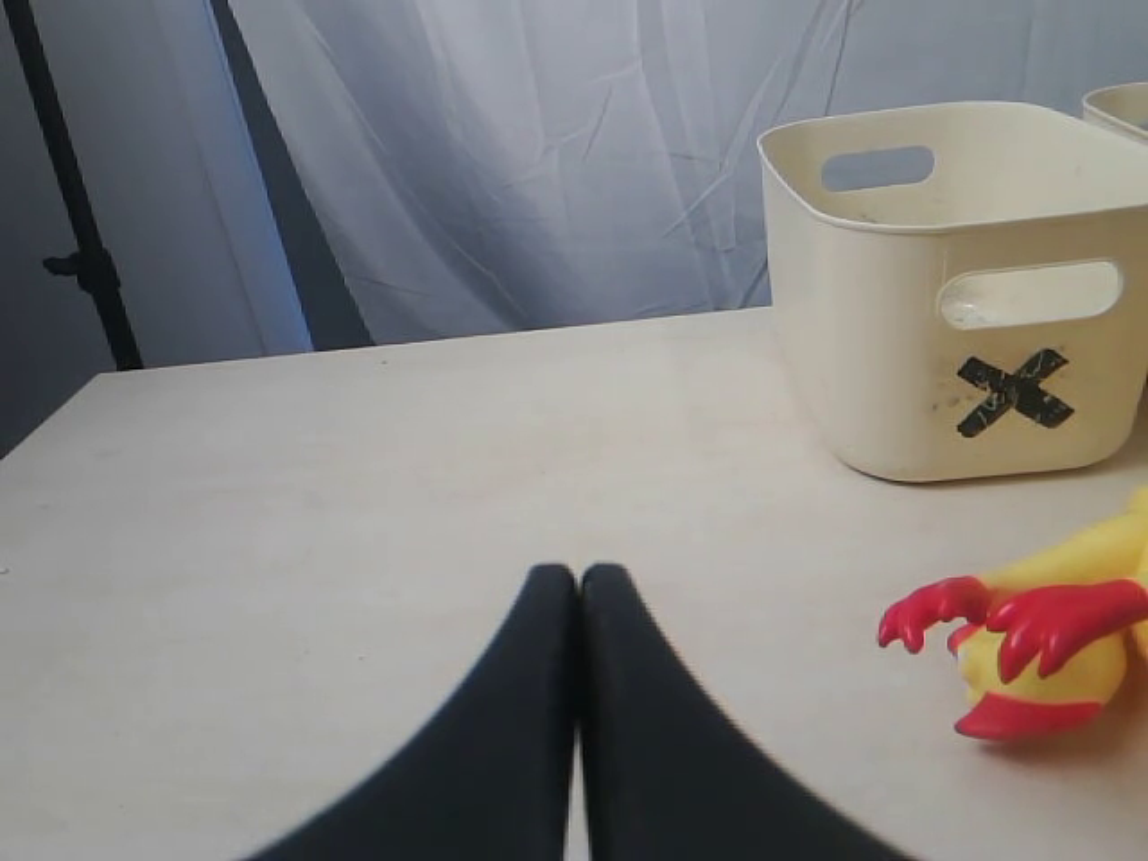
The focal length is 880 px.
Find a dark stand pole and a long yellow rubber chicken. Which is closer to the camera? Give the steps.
Dark stand pole: at (94, 268), depth: about 77.7 cm
Long yellow rubber chicken: at (1043, 644), depth: about 24.4 cm
Comparison: 24.4 < 77.7
Closer to the camera: long yellow rubber chicken
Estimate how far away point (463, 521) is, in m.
0.482
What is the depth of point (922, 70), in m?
0.731
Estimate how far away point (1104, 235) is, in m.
0.382
